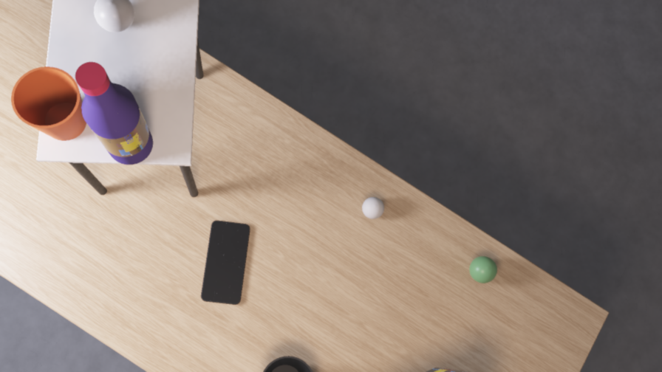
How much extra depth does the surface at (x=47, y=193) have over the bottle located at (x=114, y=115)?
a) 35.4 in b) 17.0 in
b
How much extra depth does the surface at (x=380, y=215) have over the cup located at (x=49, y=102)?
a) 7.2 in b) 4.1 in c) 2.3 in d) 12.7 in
d
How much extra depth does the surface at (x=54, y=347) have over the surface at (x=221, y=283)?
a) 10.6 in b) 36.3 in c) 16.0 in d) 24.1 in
d
